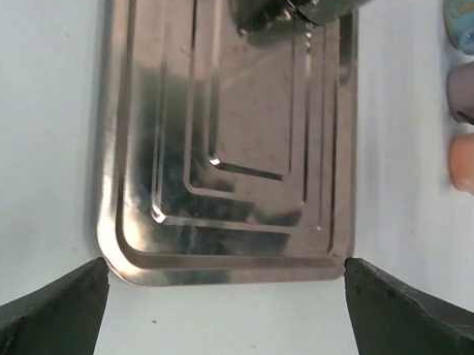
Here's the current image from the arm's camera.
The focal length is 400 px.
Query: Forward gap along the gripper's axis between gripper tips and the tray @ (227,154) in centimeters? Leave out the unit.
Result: 15.1
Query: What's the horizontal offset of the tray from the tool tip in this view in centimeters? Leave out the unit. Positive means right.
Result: +0.1
